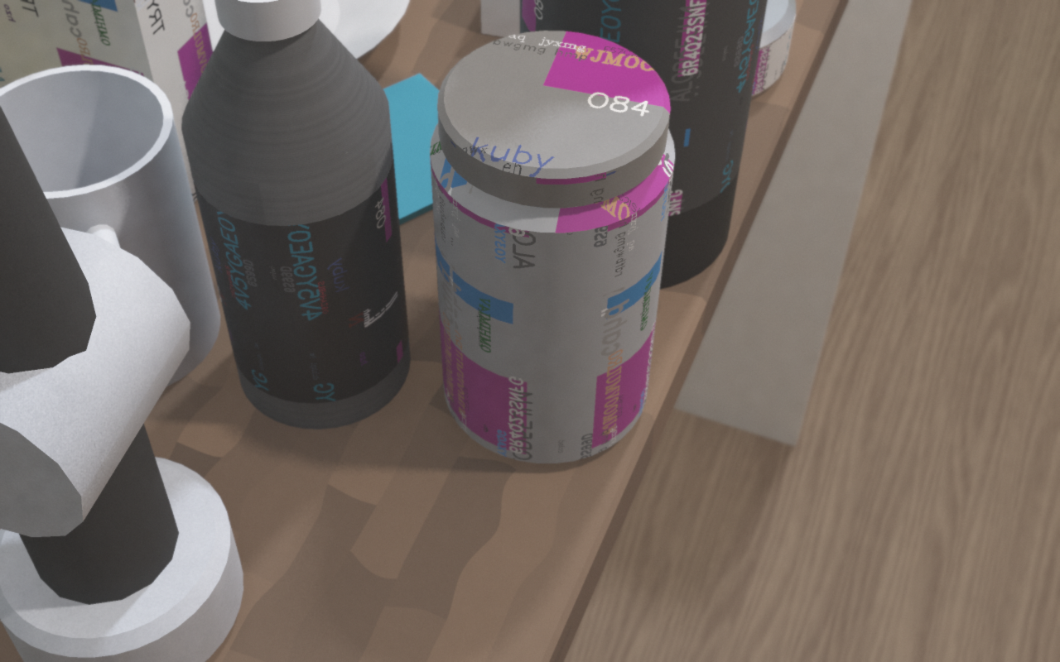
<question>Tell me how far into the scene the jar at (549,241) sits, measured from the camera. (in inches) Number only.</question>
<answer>15.4</answer>
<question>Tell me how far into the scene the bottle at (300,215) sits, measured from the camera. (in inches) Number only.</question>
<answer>16.1</answer>
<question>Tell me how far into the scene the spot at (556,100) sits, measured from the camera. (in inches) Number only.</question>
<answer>15.6</answer>
